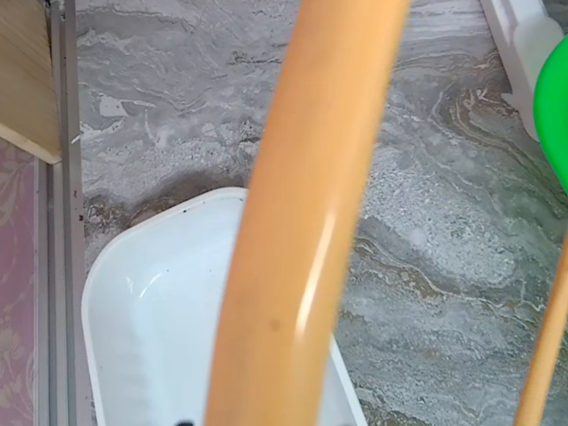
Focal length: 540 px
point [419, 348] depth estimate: 0.400 m
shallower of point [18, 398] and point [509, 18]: Point [509, 18]
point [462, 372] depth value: 0.391 m
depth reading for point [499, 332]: 0.393 m
